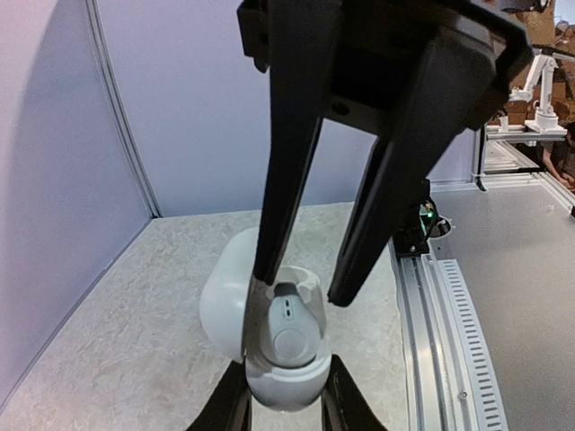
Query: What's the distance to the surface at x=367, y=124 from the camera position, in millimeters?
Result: It's roughly 120 millimeters from the lens.
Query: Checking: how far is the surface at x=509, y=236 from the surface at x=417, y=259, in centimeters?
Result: roughly 23 centimeters
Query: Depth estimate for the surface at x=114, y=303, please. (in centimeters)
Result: It's about 59 centimeters away.
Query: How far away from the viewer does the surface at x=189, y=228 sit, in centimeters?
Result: It's about 84 centimeters away.
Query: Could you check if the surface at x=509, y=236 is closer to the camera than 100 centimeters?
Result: Yes
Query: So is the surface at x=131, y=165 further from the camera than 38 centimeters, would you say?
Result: Yes
